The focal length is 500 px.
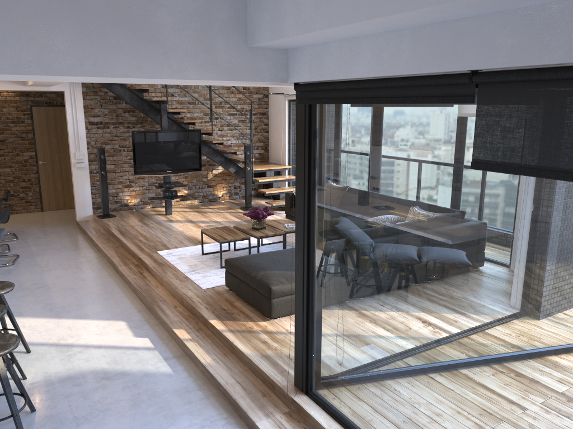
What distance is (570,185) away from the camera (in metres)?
1.72

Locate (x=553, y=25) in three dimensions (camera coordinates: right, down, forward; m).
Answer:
(0.83, -0.61, 1.54)

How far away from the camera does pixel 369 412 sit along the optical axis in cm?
285

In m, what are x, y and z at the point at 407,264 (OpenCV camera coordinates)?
(0.59, 0.21, 2.45)

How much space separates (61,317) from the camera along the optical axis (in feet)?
16.7

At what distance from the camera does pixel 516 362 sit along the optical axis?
1982mm

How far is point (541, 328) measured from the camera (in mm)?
1873

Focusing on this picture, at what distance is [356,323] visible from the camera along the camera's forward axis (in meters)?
2.85

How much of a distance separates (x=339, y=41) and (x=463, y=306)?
138cm

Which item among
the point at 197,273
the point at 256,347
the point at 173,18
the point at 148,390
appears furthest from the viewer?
the point at 197,273

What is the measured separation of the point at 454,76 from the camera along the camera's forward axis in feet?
6.28

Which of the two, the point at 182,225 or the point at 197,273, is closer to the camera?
the point at 197,273

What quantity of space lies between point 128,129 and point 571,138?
846cm

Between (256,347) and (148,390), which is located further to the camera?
(256,347)

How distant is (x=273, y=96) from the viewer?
10211 millimetres

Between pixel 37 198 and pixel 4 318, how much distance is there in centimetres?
635

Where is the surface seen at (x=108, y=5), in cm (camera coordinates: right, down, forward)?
(-82, -101, 230)

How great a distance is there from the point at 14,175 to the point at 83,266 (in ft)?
14.1

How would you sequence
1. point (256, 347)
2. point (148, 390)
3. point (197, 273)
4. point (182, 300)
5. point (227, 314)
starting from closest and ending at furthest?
point (148, 390) → point (256, 347) → point (227, 314) → point (182, 300) → point (197, 273)

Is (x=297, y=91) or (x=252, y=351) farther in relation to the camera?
(x=252, y=351)

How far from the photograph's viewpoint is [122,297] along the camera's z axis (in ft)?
18.5

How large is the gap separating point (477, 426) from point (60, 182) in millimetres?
9879

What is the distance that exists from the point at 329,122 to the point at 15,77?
5.30 ft
